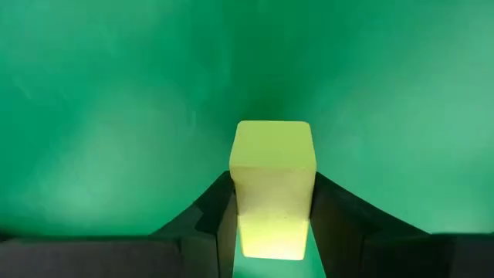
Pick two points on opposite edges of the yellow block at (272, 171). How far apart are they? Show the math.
Real size: about 6.3 cm
Edges: (272, 120), (272, 259)
Size in pixels = 259 - 120 = 139 px
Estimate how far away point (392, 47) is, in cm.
11.8
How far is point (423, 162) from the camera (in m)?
0.164
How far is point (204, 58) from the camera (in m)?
0.111
